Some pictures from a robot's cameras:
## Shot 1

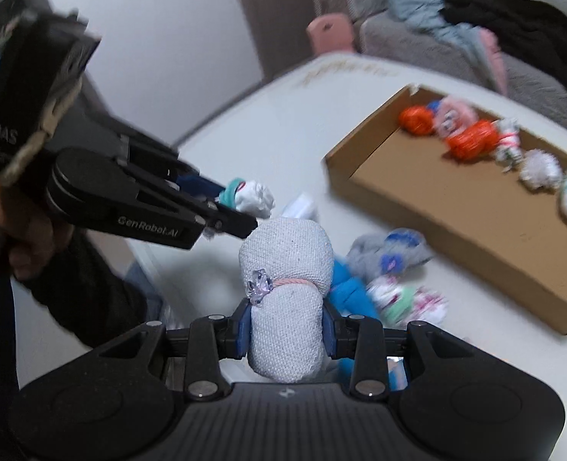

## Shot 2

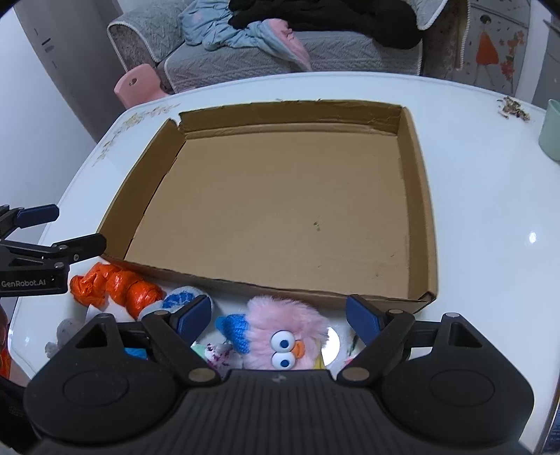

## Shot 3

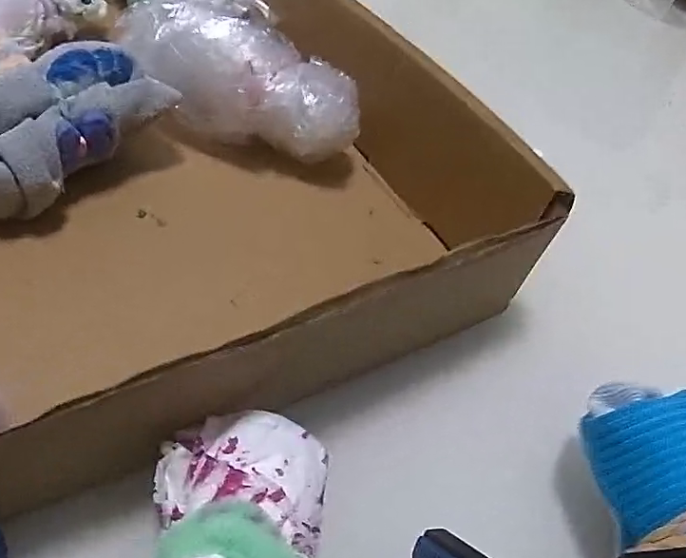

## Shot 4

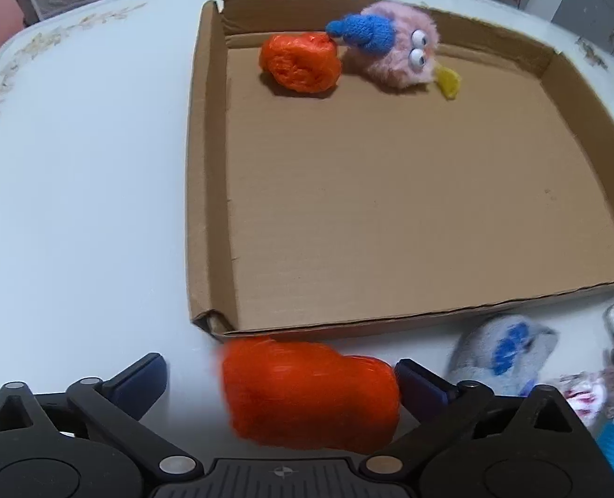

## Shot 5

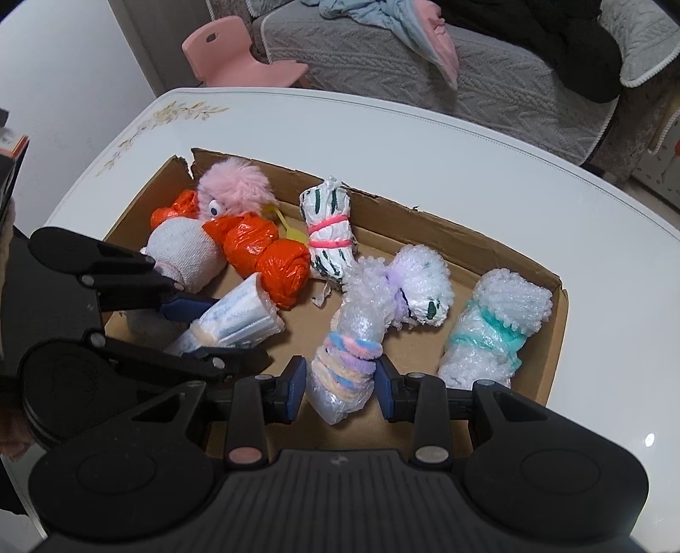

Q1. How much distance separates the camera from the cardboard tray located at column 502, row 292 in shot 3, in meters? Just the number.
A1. 0.207

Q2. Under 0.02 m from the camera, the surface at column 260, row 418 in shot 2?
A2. no

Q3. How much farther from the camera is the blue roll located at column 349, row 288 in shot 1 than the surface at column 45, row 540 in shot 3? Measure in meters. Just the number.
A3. 0.048

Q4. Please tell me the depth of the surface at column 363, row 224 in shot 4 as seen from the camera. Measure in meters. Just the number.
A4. 0.172

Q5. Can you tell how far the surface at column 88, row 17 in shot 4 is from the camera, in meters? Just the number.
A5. 0.259

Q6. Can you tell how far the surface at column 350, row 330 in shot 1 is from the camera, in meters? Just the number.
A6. 0.094

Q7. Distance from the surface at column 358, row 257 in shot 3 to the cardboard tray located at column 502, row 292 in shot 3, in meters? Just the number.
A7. 0.045

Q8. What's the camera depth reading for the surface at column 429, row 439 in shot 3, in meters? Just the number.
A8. 0.187

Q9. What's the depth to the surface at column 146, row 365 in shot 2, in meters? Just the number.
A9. 0.055

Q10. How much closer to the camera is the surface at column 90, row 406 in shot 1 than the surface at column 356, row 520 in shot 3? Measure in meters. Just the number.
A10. 0.124

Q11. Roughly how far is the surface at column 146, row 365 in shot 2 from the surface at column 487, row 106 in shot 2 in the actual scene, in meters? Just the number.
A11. 0.574

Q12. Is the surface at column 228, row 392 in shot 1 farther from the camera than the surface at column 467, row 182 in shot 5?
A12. no

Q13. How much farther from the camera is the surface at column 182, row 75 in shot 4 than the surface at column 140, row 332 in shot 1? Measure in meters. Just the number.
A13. 0.136

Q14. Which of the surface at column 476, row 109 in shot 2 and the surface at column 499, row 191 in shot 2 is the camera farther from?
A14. surface at column 476, row 109 in shot 2

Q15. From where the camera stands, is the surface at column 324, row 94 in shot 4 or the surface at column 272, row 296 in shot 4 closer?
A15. surface at column 272, row 296 in shot 4

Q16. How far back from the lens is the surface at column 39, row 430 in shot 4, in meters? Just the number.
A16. 0.055

